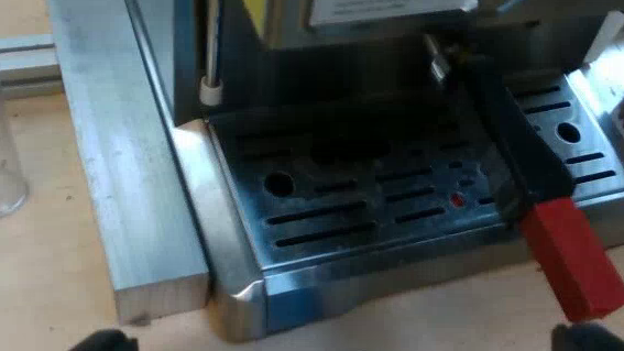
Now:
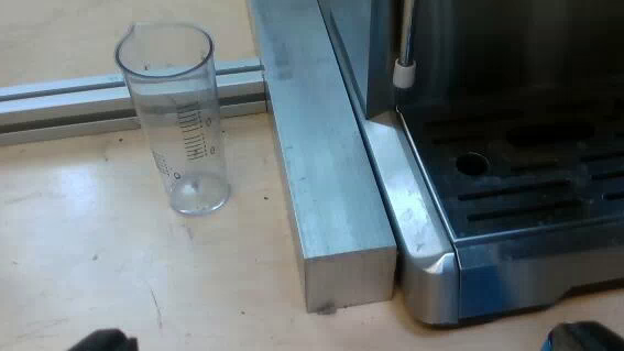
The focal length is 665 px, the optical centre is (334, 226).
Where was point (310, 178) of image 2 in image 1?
[118, 197]
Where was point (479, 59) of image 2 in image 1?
[288, 77]
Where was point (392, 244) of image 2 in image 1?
[203, 269]
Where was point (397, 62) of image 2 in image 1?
[203, 81]
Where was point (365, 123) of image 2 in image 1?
[173, 131]
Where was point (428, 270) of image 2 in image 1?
[238, 296]
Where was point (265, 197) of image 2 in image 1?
[68, 196]
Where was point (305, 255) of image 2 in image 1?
[115, 285]
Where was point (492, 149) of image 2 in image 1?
[299, 166]
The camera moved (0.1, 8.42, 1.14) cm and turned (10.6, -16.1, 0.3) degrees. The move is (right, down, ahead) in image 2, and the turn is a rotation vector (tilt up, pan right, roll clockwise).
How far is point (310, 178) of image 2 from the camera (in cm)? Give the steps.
Same point in image 1: (118, 197)
Lens distortion: small
Without the rotation = (118, 197) rotated by (-10.6, 16.1, -0.3) degrees = (312, 320)
Parallax in y = 320 − 178 = 142 px
Pixels from centre = 320 − 226 = 94 px
Depth = (focal length × move down − pixels from centre × move ahead) ÷ parallax = (665 × 8.42 − 94 × 1.14) ÷ 142 = (5599.3 − 107.16) ÷ 142 = 5492.14 ÷ 142 = 38.7 cm
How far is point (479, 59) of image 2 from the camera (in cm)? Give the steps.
Same point in image 1: (288, 77)
Lens distortion: small
Without the rotation = (288, 77) rotated by (-10.6, 16.1, -0.3) degrees = (476, 201)
Parallax in y = 201 − 59 = 142 px
Pixels from centre = 201 − 226 = -25 px
Depth = (focal length × move down − pixels from centre × move ahead) ÷ parallax = (665 × 8.42 − (-25) × 1.14) ÷ 142 = (5599.3 − (-28.5)) ÷ 142 = 5627.8 ÷ 142 = 39.6 cm
